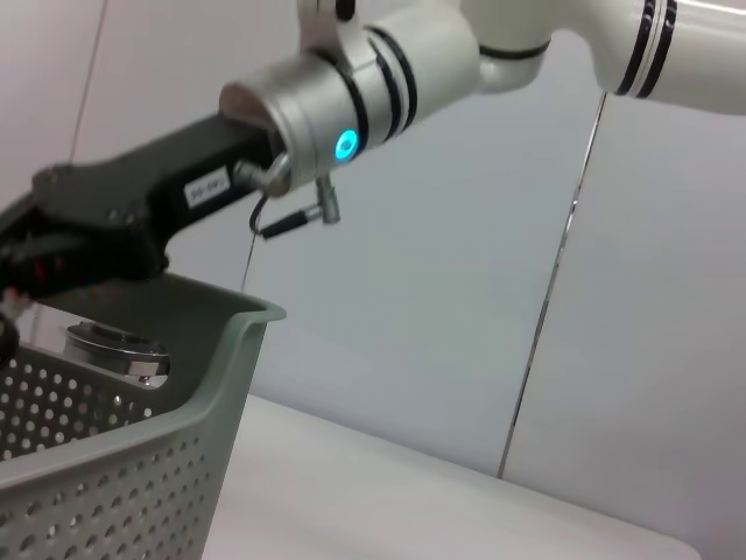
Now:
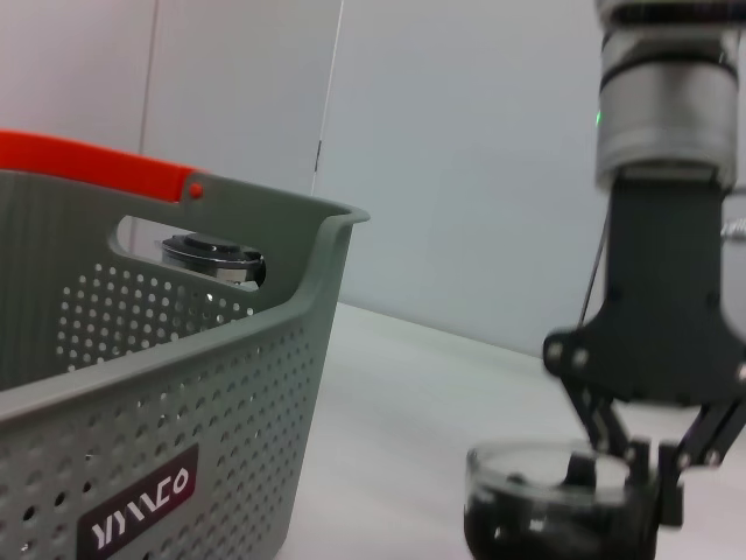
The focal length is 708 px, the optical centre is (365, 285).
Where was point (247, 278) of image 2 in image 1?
[158, 372]
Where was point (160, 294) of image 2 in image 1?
[48, 388]
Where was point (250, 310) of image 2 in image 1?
[147, 412]
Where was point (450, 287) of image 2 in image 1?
[379, 389]
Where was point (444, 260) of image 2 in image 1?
[374, 361]
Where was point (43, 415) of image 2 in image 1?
out of view
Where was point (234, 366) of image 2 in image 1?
[104, 486]
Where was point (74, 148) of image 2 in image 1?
out of view
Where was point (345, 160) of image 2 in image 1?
[279, 253]
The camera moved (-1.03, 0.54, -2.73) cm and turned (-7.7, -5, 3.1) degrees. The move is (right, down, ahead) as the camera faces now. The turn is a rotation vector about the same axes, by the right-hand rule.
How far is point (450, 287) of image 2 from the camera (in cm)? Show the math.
Same point in image 1: (379, 389)
Lens distortion: small
With the camera's turn undone = (379, 389) rotated by (7.7, 5, -3.1) degrees = (444, 291)
Shift in x = 444 − 450 = -6 px, too small to triangulate
Depth ≈ 91.4 cm
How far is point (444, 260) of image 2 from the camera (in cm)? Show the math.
Same point in image 1: (374, 361)
Lens distortion: small
With the camera's turn undone = (374, 361) rotated by (7.7, 5, -3.1) degrees = (437, 263)
Shift in x = 437 − 444 = -7 px, too small to triangulate
Depth ≈ 91.3 cm
